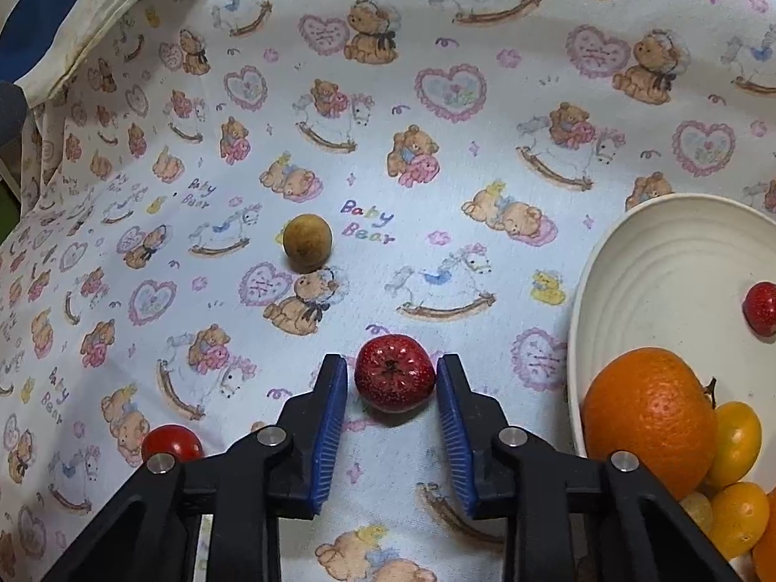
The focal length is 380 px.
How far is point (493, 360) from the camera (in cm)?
13.6
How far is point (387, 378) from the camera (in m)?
0.12
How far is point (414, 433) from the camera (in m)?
0.12
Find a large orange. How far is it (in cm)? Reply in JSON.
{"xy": [647, 406], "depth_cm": 7.4}
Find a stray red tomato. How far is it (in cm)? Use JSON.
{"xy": [172, 439], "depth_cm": 11.1}
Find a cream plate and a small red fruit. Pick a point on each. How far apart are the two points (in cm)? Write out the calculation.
Cream plate: at (668, 279), depth ≈ 13.6 cm
Small red fruit: at (392, 373), depth ≈ 11.7 cm
Difference in the image plane ≈ 12.8 cm
Depth difference = 13.6 - 11.7 = 1.9 cm
Straight-line distance = sqrt(difference in the image plane^2 + depth difference^2) = sqrt(12.8^2 + 1.9^2) = 12.9 cm
